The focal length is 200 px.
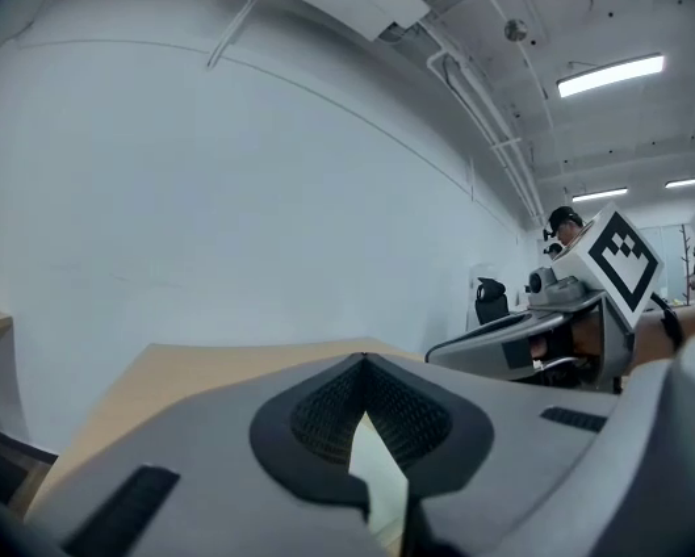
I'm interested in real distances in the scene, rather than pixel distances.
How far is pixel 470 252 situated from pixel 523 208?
3.56m

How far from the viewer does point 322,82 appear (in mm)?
904

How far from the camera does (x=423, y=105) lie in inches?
59.16

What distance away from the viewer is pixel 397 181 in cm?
126.9

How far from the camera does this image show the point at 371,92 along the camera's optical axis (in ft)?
3.67

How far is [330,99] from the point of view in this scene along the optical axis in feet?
3.09

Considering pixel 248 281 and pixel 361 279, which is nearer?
pixel 248 281

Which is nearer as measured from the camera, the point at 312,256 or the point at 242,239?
the point at 242,239

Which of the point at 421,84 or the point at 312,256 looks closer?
the point at 312,256

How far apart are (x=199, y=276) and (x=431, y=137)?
2.14 meters

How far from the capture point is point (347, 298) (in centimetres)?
106.6

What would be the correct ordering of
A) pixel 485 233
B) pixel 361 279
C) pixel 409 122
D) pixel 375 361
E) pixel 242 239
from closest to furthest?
pixel 375 361, pixel 242 239, pixel 361 279, pixel 409 122, pixel 485 233

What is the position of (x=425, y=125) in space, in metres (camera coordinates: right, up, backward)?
(0.735, 1.471, -1.499)

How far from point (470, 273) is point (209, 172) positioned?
2307 mm

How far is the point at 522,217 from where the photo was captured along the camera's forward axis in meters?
3.75

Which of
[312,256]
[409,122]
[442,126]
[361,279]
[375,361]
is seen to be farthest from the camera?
[442,126]

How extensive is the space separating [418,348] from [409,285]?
50.4cm

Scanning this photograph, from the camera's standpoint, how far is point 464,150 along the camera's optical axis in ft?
6.45

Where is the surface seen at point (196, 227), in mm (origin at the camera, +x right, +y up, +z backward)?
(-594, 183, -666)

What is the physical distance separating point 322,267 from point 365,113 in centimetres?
110.9

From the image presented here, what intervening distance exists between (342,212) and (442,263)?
3.407 ft

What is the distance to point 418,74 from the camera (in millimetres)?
1482

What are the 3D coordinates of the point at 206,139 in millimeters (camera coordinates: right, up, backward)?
(-616, 570, -637)
